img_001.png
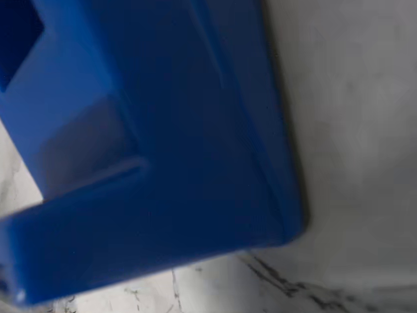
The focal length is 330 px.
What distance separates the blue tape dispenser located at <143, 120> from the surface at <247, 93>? roughly 0.024 meters
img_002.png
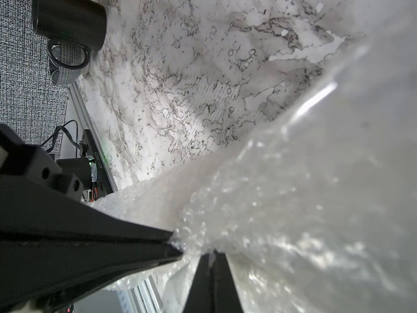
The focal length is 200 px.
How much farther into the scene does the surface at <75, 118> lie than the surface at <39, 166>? 0.427 meters.
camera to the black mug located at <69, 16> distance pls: It's 0.334 meters away.
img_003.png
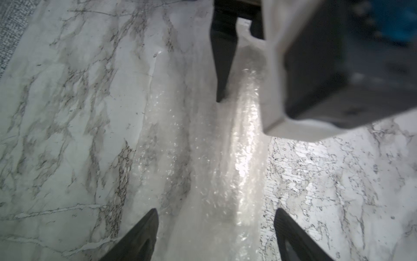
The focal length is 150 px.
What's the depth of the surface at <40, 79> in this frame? Close to 0.243 meters.
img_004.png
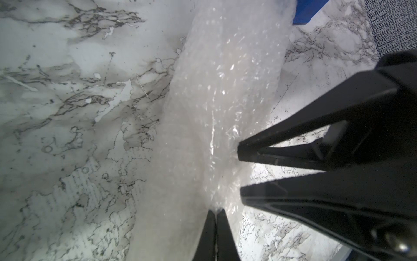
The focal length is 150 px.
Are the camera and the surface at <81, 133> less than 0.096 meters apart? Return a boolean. false
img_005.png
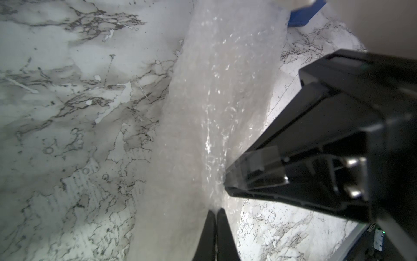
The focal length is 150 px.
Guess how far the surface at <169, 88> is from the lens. Around 0.158 meters.
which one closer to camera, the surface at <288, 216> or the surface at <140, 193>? The surface at <140, 193> is closer.
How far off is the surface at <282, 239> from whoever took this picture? Somewhere near 0.203 meters.
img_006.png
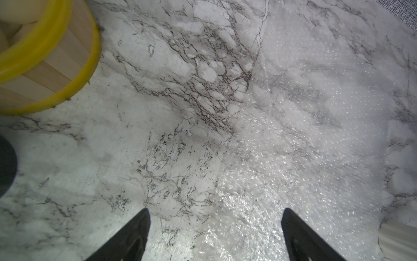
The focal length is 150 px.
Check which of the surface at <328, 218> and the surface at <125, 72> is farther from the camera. Looks like the surface at <328, 218>.
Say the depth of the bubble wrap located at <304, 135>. It's roughly 0.238 meters from the lens.
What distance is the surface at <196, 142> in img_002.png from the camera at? It's 0.212 meters away.
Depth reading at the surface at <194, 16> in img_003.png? 0.248 meters from the camera.
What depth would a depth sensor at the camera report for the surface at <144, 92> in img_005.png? The depth is 0.149 meters.
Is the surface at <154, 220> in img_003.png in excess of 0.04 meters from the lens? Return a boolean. true
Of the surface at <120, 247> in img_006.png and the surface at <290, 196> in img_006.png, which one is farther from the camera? I think the surface at <290, 196> in img_006.png.
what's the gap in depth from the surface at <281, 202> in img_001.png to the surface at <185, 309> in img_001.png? About 0.037 meters.
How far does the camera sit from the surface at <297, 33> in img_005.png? I'd estimate 0.252 meters.
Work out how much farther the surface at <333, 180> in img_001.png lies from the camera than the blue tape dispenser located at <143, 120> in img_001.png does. Estimated 0.021 meters.
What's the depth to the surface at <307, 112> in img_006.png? 0.245 meters from the camera.
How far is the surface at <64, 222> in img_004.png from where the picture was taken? Looks like 0.116 meters.
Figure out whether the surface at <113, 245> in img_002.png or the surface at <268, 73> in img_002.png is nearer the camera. The surface at <113, 245> in img_002.png is nearer.
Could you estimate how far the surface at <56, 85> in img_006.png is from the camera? The camera is 0.145 meters from the surface at <56, 85> in img_006.png.
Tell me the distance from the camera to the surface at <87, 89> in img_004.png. Roughly 0.129 meters from the viewpoint.
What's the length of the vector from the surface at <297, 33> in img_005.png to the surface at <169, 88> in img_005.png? They're about 0.244 meters apart.
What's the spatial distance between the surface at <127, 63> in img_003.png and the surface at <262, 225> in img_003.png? The distance is about 0.302 meters.
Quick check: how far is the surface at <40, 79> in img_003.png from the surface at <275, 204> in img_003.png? I'd say 0.410 meters.
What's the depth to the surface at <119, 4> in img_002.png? 0.332 meters, roughly.
